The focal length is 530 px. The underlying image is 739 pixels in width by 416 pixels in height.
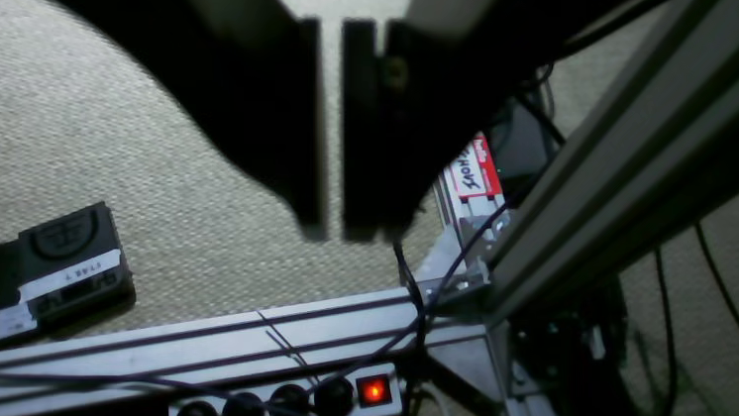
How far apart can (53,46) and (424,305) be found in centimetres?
61.5

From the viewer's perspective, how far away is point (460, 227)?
1.951 ft

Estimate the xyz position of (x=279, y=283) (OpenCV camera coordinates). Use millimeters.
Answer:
(-103, 87, 616)

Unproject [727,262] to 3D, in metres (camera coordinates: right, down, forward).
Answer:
(0.454, 0.067, 0.718)

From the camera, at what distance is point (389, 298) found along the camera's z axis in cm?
58.2

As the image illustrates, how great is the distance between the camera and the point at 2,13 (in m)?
0.724

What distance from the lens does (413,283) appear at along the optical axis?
1.922 ft

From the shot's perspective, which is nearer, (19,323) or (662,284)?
(19,323)

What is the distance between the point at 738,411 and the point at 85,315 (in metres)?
0.720

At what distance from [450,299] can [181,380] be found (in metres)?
0.271

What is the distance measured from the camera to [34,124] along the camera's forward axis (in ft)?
2.160

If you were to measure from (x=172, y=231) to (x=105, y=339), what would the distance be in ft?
0.476

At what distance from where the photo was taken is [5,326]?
521mm

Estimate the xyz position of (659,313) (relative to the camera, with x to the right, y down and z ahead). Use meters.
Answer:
(0.349, 0.124, 0.683)

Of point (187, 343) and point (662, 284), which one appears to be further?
point (662, 284)

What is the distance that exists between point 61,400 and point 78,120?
0.352 meters

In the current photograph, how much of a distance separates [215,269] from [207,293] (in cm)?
2.8

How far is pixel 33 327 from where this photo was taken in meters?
0.524

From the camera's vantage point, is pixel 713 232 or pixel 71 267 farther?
pixel 713 232

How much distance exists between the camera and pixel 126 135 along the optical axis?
666 millimetres

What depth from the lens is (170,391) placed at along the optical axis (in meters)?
0.506
